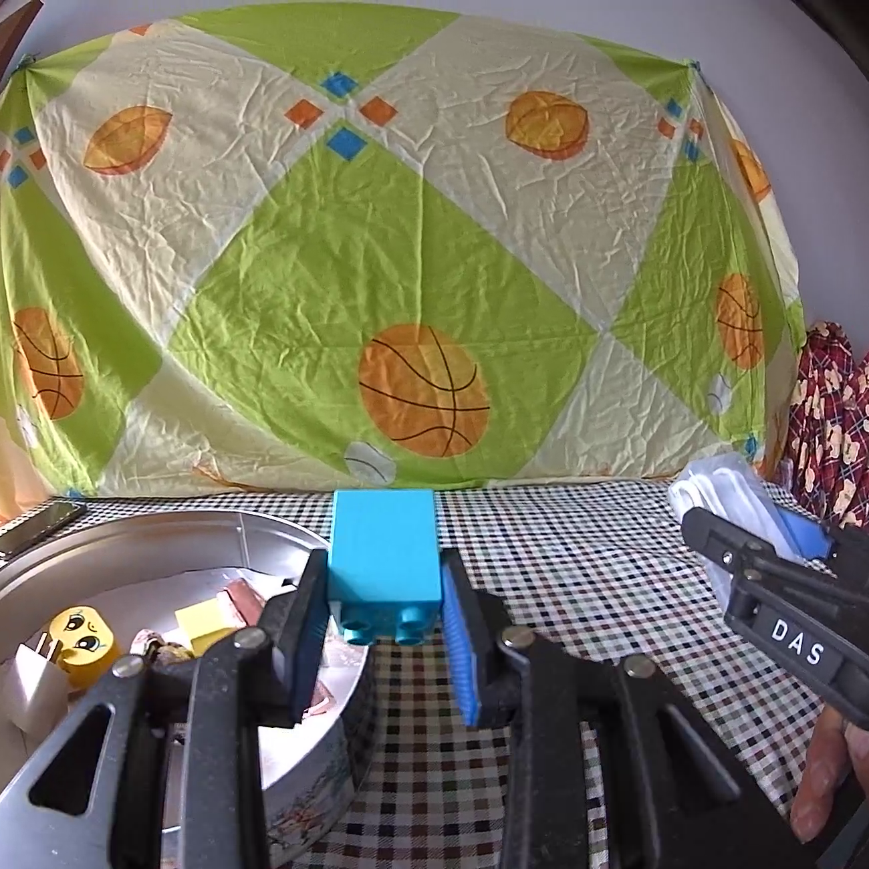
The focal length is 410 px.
**i wonder if the blue toy brick @ (386, 547) is wider than 5 centimeters
Write 1 for yes and 0 for no.**
0

**I'd like the distance from the camera to the basketball-print sheet @ (303, 245). Round it. Reply in plain English.**
The estimated depth of the basketball-print sheet @ (303, 245) from the camera is 40 centimeters.

**Figure out the length of the blue toy brick @ (386, 547). Round it. Reply in plain English.**
Measured along its longest side, the blue toy brick @ (386, 547) is about 4 centimeters.

**Give me the depth of the yellow block @ (211, 619). Round it. Reply in plain English.**
The yellow block @ (211, 619) is at a depth of 18 centimeters.

